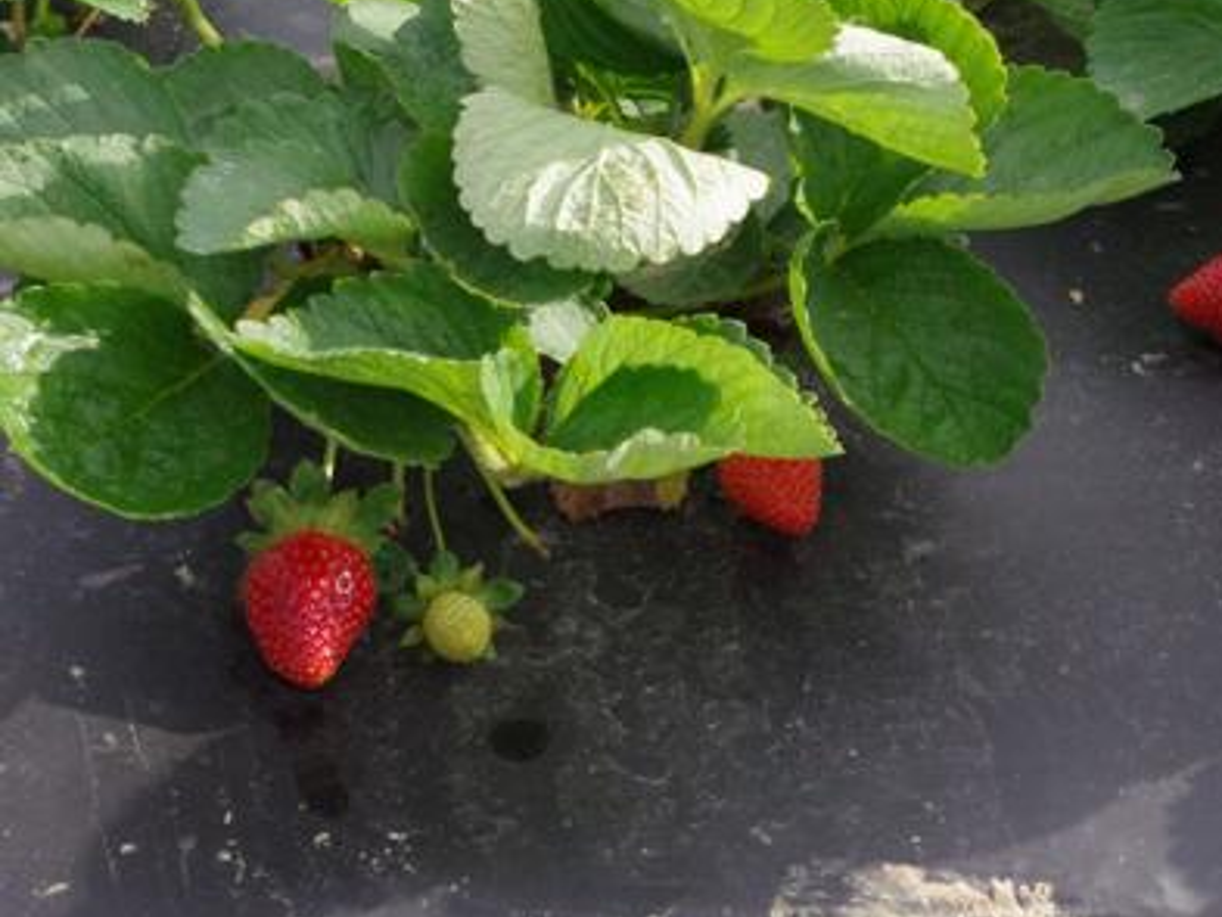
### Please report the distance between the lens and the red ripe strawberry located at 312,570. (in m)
~1.012 metres

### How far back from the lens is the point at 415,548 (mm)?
~1060 millimetres

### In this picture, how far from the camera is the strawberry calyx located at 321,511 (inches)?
~40.5 inches

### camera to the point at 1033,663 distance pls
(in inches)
~41.8 inches

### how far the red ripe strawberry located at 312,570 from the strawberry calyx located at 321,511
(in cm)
~2.1 centimetres

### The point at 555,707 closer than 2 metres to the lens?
Yes

